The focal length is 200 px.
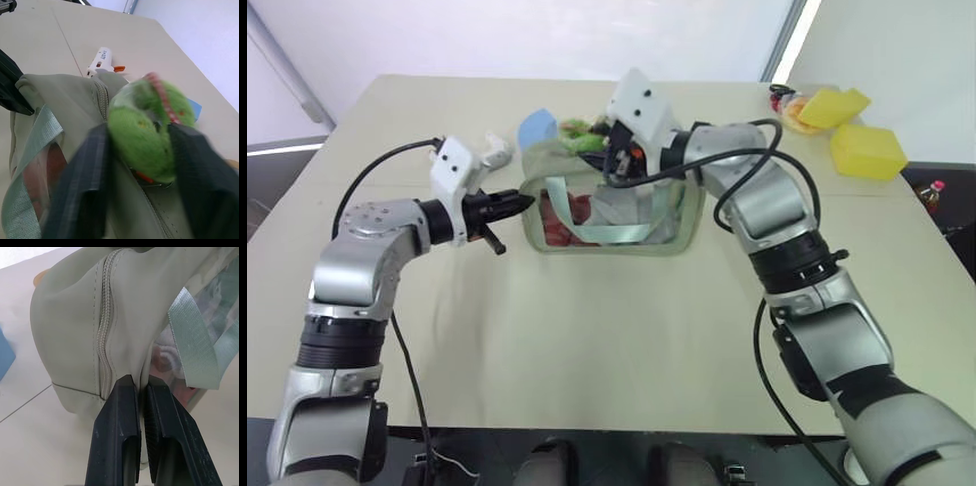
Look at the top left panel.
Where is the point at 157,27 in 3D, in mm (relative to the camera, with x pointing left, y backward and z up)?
(-158, -838, 387)

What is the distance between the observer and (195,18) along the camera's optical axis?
0.76 meters

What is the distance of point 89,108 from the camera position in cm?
12.7

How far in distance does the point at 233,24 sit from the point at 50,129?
742 millimetres

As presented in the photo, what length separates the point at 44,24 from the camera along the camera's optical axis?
0.47 meters

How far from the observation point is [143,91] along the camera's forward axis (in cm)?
10.5

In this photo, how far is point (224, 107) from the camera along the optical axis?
51.7 cm

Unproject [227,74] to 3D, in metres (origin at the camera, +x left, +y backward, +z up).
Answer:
(-0.370, -0.683, 0.153)

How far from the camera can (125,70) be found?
0.46 metres

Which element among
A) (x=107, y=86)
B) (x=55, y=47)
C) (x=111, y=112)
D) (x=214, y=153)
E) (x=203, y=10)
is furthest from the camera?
(x=203, y=10)

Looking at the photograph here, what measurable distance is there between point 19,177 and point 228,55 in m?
0.74

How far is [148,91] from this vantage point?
105 millimetres

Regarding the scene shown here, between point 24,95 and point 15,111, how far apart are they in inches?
0.83

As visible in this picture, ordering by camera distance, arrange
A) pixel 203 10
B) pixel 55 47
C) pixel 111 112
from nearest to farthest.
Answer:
pixel 111 112 < pixel 55 47 < pixel 203 10

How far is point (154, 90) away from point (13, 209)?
13.9 centimetres

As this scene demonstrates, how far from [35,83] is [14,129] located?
6.3 centimetres

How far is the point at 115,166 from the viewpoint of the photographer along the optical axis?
0.09 m

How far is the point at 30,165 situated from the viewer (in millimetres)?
141

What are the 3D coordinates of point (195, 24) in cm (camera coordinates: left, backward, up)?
(-29.0, -76.4, 36.4)

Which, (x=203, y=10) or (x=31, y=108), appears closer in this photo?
(x=31, y=108)

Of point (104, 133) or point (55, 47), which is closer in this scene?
point (104, 133)

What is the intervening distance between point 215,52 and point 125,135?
2.474ft
